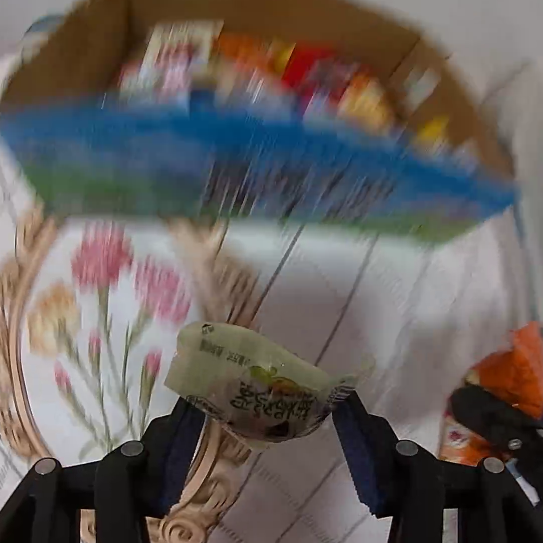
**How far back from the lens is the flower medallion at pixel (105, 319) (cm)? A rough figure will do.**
approximately 19 cm

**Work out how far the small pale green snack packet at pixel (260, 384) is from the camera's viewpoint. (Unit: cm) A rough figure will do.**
approximately 10 cm

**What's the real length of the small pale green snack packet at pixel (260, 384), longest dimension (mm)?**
approximately 56 mm

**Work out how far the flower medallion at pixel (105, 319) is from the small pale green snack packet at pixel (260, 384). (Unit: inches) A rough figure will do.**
approximately 6 in

